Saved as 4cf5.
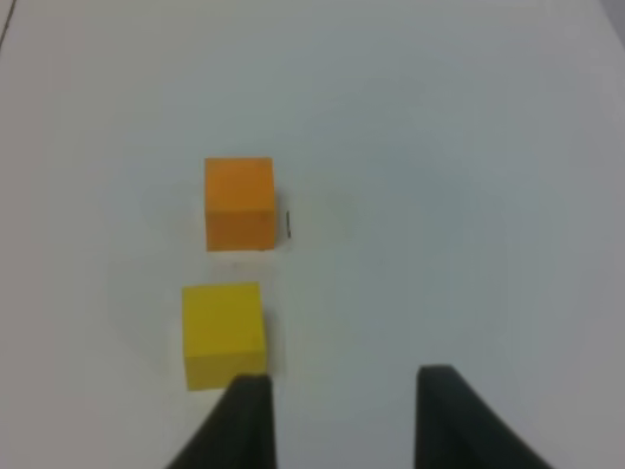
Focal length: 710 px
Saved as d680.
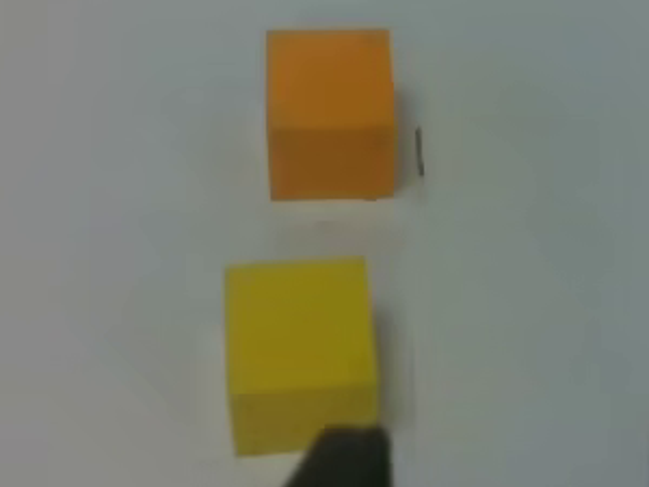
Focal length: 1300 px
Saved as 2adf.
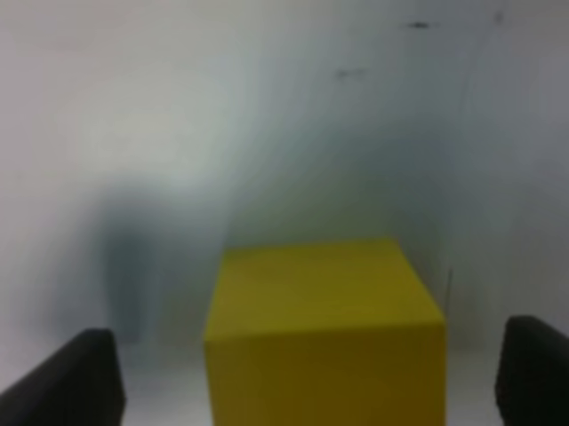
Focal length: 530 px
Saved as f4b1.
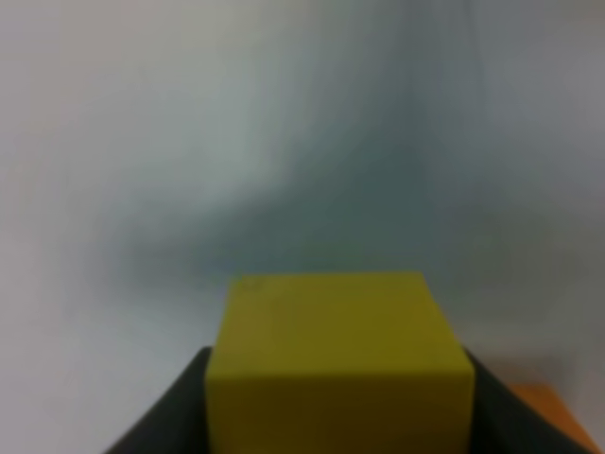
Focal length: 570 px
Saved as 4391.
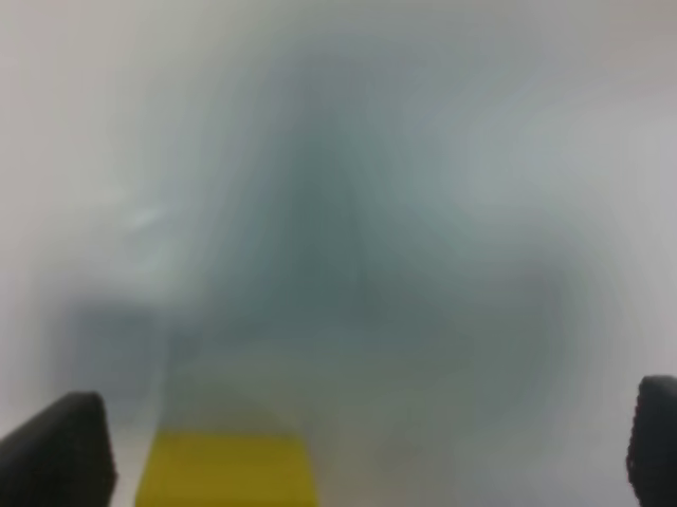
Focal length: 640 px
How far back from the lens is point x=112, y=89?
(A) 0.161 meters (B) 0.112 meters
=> A
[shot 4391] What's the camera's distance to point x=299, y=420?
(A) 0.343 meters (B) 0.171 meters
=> B
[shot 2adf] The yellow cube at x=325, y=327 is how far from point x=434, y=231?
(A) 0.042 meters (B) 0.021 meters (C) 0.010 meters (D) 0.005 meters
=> A
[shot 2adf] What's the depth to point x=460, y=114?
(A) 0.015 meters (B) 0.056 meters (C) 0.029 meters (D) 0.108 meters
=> D
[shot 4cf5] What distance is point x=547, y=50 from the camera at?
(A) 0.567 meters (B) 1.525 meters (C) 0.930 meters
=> A
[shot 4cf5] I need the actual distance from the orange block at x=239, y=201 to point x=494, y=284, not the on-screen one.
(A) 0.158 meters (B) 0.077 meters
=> A
